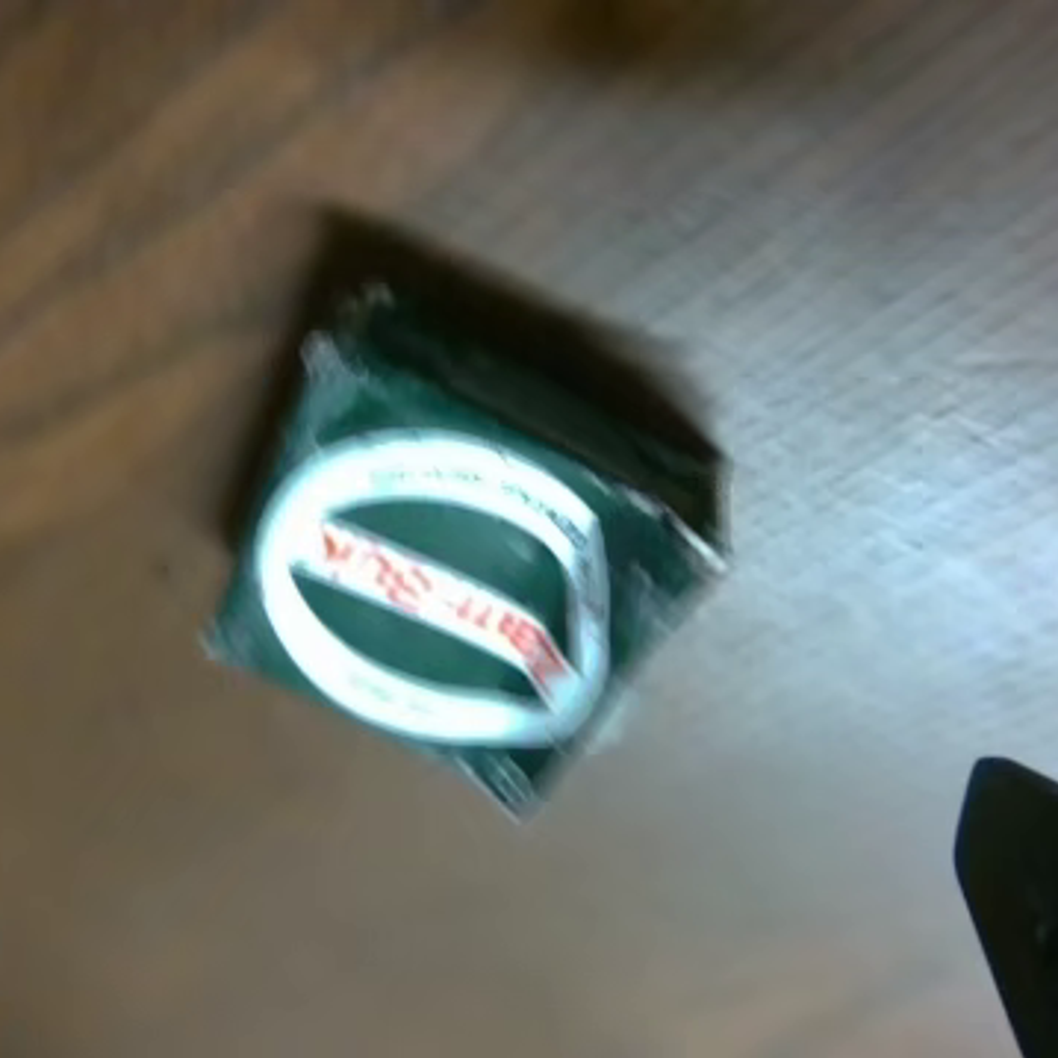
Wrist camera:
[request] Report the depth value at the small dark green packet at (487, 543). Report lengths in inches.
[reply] 5.2 in
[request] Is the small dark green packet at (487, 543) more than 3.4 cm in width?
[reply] yep
